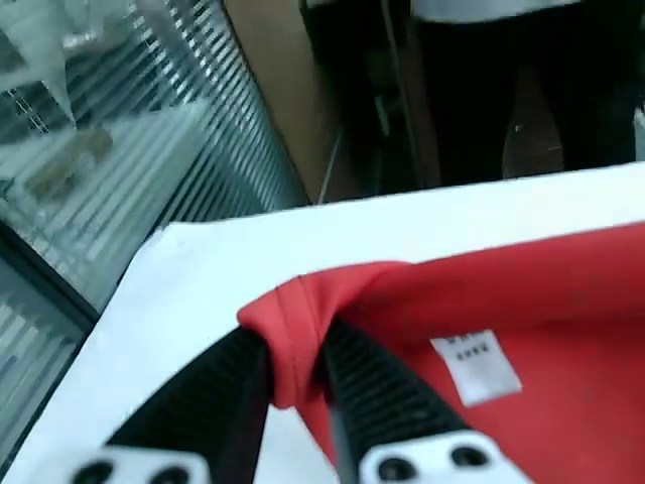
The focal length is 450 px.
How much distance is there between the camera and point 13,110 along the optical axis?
1.988 ft

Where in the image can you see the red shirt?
[504, 304]

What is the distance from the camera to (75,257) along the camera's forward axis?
65.7 centimetres

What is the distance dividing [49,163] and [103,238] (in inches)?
5.13

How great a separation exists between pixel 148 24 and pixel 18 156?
40.7 centimetres

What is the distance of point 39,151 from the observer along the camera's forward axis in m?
0.636

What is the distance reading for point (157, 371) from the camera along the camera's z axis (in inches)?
20.83

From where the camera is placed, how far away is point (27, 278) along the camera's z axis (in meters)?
0.578

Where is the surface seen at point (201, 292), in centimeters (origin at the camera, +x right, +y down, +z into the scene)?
(-16.0, 6.7, 60.1)

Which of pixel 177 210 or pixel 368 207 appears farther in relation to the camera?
pixel 177 210

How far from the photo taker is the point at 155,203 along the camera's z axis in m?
0.826

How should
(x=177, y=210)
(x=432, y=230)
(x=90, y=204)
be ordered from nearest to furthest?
(x=432, y=230) < (x=90, y=204) < (x=177, y=210)

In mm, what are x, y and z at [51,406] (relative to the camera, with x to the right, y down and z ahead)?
(-321, 196, 542)

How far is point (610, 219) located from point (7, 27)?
0.781 meters

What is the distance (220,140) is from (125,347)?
60.5 cm

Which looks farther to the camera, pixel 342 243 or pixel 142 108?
pixel 142 108

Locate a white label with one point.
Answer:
(476, 365)

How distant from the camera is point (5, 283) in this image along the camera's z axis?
55.4cm

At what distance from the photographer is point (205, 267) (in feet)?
2.087
